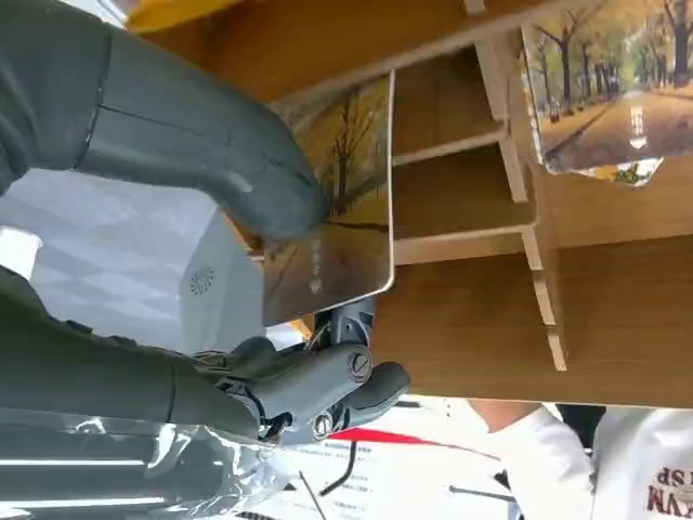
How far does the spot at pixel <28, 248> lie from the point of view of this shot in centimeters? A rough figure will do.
266cm
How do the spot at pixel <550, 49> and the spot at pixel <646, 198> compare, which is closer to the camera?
The spot at pixel <550, 49>
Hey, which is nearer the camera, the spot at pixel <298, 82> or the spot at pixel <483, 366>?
The spot at pixel <298, 82>
